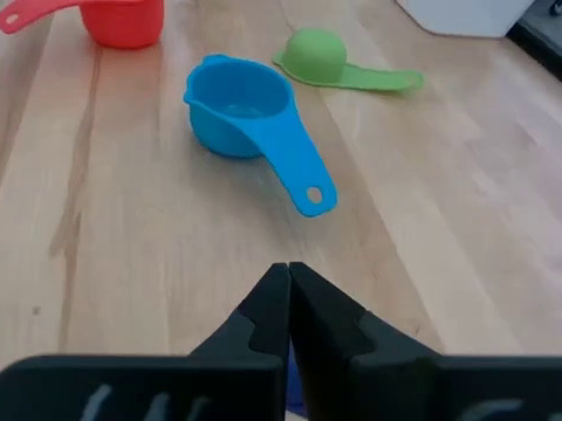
how far to the orange cup at [123, 22] from the fingertips
Roughly is fine. Say it as you would aloud.

twenty-eight centimetres

Determine whether the light blue cup at [245, 122] is within 18 centimetres of the end-effector fingertips.

yes

